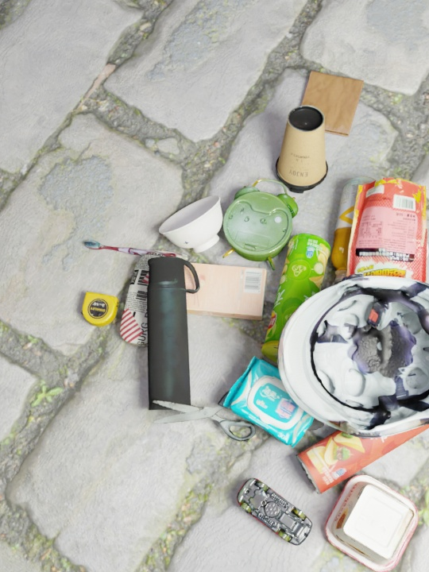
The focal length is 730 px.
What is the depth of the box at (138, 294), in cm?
123.2
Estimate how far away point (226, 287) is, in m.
1.216
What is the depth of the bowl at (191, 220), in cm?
124.0
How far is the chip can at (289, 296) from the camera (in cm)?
117.0
